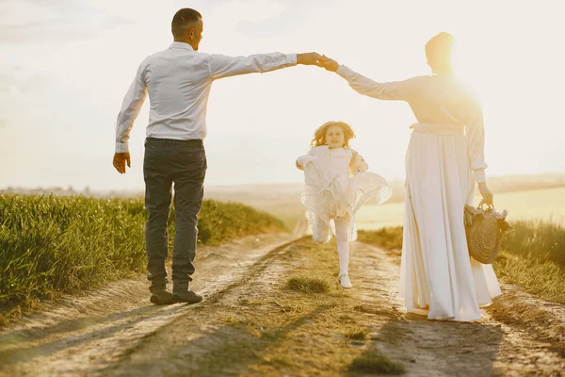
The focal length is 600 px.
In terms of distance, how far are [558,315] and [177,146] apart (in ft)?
11.9

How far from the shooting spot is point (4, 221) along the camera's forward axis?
244 inches

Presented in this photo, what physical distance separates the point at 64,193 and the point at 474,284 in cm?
702

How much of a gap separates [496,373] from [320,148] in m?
4.25

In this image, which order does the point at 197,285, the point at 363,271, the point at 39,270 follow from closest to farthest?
the point at 39,270 < the point at 197,285 < the point at 363,271

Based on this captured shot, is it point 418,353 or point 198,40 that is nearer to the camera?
point 418,353

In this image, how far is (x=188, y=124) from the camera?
542 centimetres

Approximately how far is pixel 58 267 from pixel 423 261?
134 inches

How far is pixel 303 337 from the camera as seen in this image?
13.5ft

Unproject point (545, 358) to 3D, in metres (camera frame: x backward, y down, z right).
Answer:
(-3.99, 1.13, 1.75)

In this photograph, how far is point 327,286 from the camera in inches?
264

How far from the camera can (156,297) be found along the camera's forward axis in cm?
552

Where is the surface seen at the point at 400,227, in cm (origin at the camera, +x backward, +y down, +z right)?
(-1780, 116, 350)

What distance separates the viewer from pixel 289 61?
572 cm

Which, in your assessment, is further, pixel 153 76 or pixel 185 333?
pixel 153 76

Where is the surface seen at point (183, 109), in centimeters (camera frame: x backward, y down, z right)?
(-541, -71, -89)

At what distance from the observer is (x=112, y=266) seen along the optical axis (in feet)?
22.2

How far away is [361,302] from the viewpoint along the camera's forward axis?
615 centimetres

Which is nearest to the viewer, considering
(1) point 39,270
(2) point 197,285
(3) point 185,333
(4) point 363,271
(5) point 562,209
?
(3) point 185,333

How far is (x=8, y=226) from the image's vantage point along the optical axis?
602 cm

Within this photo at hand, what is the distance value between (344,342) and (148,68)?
304 centimetres

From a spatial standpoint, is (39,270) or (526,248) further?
(526,248)

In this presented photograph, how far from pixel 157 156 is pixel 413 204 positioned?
2.43 m
